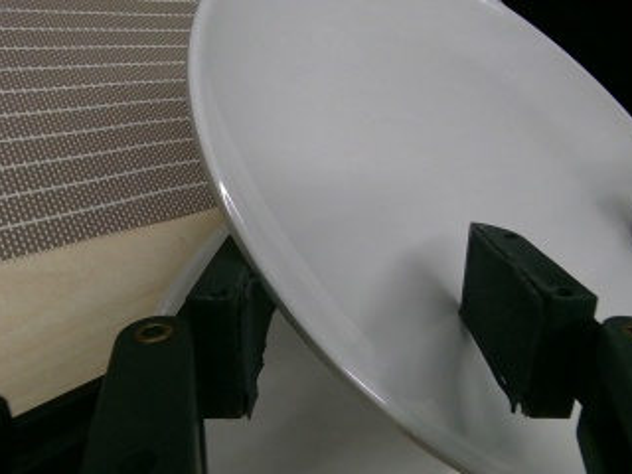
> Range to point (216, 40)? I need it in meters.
0.10 m
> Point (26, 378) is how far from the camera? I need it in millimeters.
135 mm
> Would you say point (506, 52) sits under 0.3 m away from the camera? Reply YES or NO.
YES
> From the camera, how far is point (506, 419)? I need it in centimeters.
8 cm
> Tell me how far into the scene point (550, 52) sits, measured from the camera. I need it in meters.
0.19 m
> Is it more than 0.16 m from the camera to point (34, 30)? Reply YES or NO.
YES
